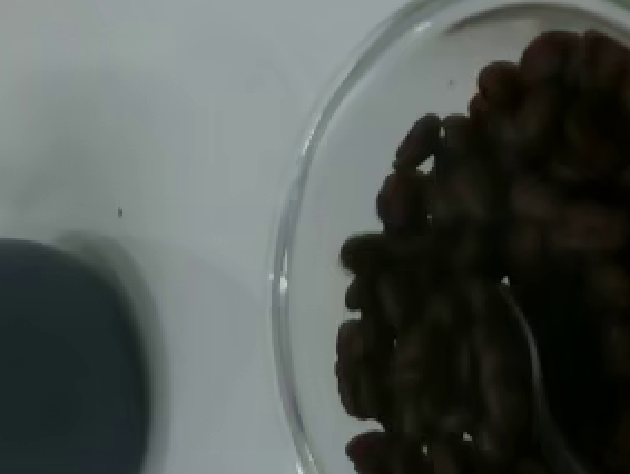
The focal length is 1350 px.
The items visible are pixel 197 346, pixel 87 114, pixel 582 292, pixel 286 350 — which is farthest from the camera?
pixel 87 114

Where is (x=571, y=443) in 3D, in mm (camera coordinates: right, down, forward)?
(34, 28, 186)

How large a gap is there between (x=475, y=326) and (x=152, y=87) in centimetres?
20.2

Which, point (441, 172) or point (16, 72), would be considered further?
point (16, 72)

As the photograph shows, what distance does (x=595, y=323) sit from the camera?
0.610 ft

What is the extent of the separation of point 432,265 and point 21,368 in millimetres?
171

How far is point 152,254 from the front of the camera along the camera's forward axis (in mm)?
375

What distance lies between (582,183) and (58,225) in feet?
0.824

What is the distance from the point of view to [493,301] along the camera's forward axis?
0.194m

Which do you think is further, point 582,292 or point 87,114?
point 87,114

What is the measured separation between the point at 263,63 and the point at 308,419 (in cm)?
15.2

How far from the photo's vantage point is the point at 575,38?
18.7cm

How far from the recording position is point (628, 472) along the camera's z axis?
0.180 m

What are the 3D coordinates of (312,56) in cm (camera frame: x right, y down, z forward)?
(-0.1, -4.3, 32.6)

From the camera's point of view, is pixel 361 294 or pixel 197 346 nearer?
pixel 361 294

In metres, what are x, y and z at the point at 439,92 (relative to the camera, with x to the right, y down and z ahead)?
(0.018, -0.021, 0.204)

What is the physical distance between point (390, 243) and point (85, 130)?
21.5 centimetres

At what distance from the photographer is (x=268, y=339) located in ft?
1.103

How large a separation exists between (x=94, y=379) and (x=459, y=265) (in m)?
0.180

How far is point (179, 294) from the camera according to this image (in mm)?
365

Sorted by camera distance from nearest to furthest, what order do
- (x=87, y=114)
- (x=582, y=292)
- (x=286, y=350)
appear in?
(x=582, y=292) → (x=286, y=350) → (x=87, y=114)

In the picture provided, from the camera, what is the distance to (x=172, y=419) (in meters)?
0.367

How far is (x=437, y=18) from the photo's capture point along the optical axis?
0.196 m
